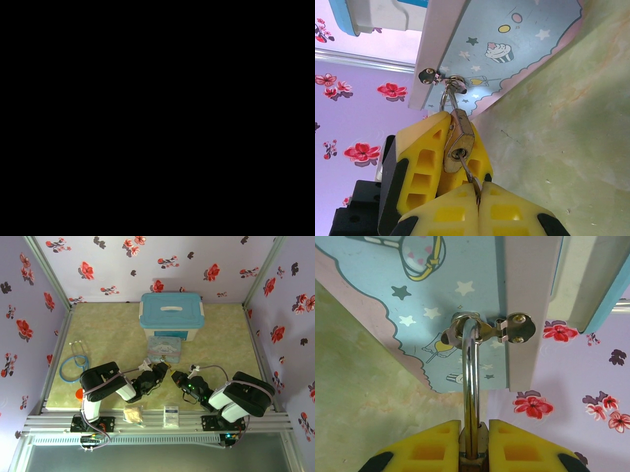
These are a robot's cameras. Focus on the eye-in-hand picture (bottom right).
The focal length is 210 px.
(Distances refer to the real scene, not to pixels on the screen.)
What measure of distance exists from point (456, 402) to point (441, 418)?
0.054 metres

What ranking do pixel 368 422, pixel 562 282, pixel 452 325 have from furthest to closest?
1. pixel 562 282
2. pixel 368 422
3. pixel 452 325

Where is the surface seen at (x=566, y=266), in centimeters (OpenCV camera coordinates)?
(9.4, -8.8, 20.7)

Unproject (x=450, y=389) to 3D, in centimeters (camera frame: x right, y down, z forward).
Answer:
(-1.6, 2.7, 15.5)

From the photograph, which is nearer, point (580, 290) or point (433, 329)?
point (433, 329)

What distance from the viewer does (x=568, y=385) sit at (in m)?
0.655

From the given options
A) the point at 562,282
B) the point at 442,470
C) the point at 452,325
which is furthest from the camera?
the point at 562,282

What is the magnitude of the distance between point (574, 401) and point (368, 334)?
65.0 cm

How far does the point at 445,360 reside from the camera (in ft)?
0.391

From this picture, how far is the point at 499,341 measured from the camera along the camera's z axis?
0.304 feet

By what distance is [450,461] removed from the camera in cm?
6.1

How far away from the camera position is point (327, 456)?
98 millimetres

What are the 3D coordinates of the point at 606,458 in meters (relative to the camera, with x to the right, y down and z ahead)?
(0.363, 0.281, 0.560)

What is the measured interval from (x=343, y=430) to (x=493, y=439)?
8.2 centimetres

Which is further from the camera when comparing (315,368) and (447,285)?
(315,368)

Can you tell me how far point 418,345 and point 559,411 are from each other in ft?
2.044

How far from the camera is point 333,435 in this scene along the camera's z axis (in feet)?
0.330

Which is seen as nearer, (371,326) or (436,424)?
(371,326)

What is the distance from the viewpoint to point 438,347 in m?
0.106

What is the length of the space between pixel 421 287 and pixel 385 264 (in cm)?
1.3

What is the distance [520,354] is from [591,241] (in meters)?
0.142

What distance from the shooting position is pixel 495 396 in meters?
0.678

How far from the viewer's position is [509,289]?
0.221 ft
